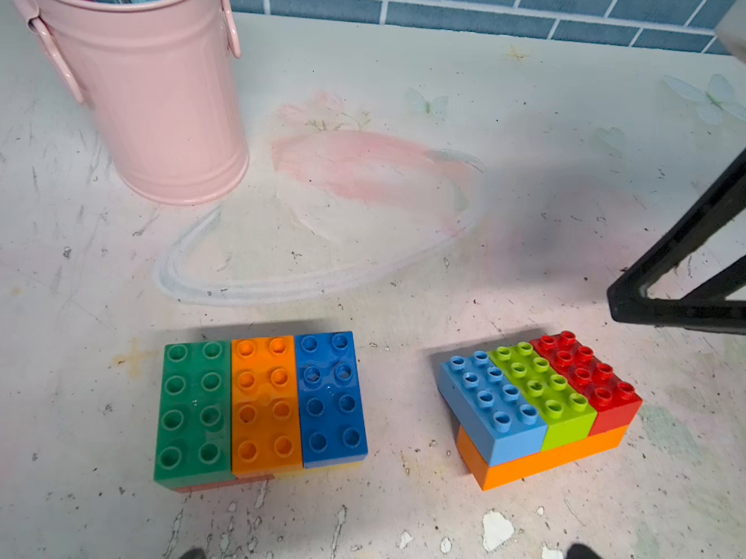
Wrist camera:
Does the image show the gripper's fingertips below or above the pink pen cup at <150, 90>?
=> below
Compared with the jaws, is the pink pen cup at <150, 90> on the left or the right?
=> left
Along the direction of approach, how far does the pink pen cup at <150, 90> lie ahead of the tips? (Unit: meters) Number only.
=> 0.179
